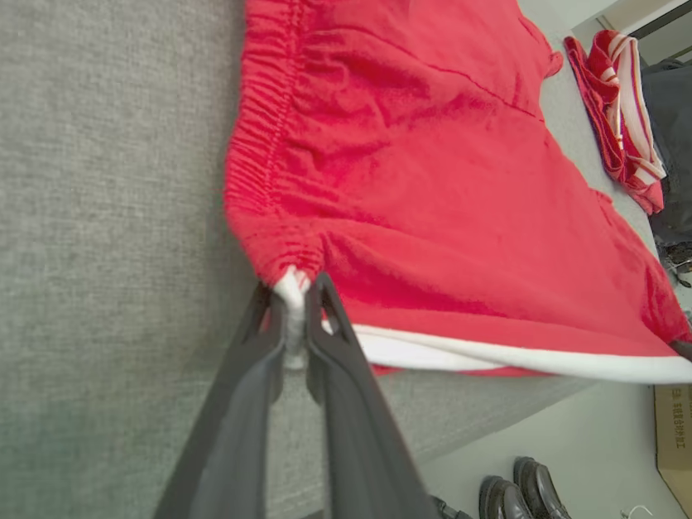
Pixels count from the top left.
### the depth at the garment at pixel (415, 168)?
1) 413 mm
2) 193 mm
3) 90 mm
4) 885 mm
2

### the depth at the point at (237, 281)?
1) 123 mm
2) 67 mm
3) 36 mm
1

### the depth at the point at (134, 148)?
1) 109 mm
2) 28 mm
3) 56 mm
1

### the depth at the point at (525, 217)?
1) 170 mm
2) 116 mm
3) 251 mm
3

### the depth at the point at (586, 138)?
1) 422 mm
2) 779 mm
1

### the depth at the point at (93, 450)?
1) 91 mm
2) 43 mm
1

